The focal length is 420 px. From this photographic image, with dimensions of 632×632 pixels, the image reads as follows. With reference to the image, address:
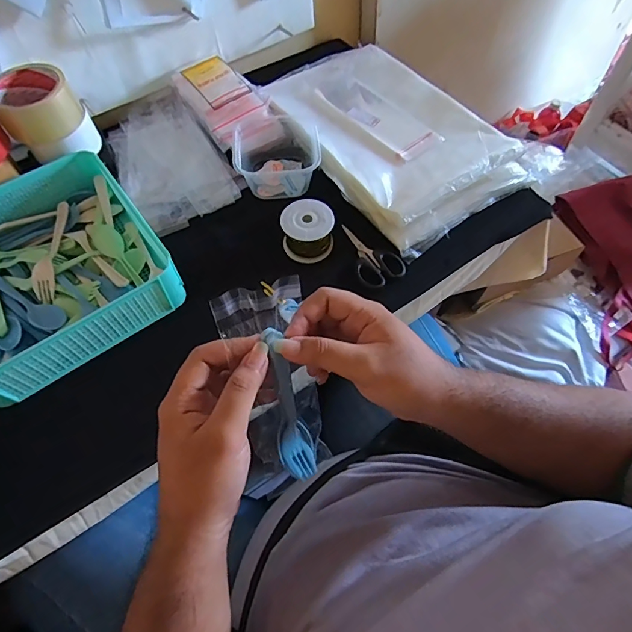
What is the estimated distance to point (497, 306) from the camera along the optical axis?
1.02 metres

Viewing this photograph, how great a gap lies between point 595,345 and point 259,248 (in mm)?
897

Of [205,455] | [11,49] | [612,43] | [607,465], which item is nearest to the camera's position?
[205,455]

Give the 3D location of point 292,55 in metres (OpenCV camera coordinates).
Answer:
(-0.046, -0.504, 0.821)

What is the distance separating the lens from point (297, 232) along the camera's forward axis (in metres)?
0.53

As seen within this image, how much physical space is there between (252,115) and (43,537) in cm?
61.3

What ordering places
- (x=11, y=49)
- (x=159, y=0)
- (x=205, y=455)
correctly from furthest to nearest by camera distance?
1. (x=159, y=0)
2. (x=11, y=49)
3. (x=205, y=455)

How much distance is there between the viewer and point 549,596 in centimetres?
20.8

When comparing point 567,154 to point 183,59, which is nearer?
point 183,59

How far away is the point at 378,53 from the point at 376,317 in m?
0.62

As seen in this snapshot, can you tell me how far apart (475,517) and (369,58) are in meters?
0.72

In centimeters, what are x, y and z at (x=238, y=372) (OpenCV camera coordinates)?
(-5.3, 3.8, 28.8)

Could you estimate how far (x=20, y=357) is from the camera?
434mm

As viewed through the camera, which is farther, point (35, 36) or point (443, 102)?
point (443, 102)

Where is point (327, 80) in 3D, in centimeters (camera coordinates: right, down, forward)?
(1.9, -38.6, 69.7)

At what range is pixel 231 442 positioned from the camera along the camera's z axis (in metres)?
0.27

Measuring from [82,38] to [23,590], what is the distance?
2.269 feet

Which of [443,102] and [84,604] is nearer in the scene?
[84,604]

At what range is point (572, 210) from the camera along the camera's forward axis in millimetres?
1066

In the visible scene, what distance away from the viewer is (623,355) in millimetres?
1070

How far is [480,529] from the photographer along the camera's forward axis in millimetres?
292

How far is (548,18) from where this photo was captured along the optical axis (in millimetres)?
1244

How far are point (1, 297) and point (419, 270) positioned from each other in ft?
1.71
